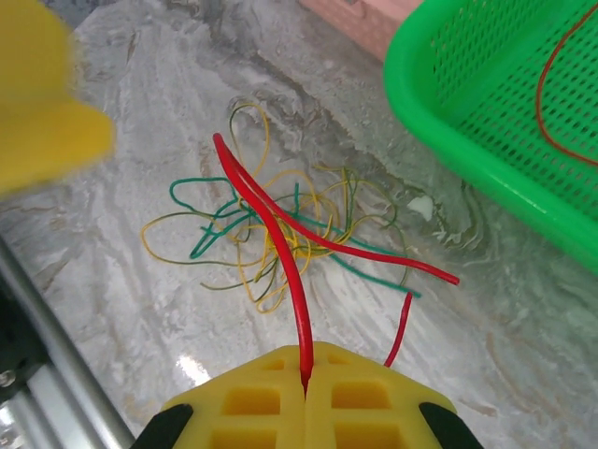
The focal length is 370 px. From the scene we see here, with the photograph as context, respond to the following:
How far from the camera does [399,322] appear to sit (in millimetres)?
271

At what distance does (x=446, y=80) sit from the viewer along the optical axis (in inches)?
11.30

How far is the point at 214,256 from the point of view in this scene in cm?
32.8

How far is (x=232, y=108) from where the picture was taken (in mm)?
382

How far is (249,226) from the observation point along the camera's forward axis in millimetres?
327

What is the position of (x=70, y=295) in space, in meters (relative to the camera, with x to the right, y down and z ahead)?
(-0.225, 0.069, 0.353)

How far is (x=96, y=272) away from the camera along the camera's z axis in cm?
35.4

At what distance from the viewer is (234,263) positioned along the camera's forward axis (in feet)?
1.052

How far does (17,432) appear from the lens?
0.319m

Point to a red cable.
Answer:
(292, 271)

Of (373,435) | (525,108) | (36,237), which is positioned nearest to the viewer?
(373,435)

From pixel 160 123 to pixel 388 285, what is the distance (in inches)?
11.67

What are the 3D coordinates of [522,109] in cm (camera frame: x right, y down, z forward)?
(18.2, -9.4, 29.5)

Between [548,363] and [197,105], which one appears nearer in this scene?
[548,363]

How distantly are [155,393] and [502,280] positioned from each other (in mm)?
287

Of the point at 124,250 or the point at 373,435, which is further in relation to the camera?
the point at 124,250

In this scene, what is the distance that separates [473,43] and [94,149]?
27.8 cm

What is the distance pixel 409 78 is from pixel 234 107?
0.207m
